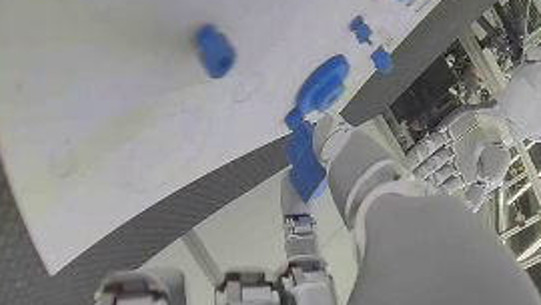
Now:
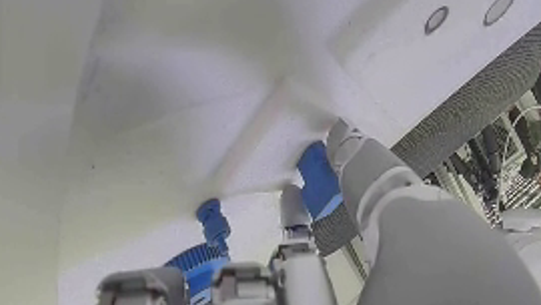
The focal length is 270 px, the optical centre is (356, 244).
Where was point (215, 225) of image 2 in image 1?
[360, 32]
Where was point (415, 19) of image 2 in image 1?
out of view
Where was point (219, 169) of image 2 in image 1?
out of view
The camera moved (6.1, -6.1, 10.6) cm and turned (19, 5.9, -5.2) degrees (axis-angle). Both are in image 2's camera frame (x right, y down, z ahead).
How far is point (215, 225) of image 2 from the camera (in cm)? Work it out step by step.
In image 1: (360, 32)
Lens distortion: too large to triangulate
Depth ≈ 12.4 cm
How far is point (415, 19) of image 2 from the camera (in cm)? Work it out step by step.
In image 1: out of view, so can't triangulate
Depth ≈ 9.3 cm
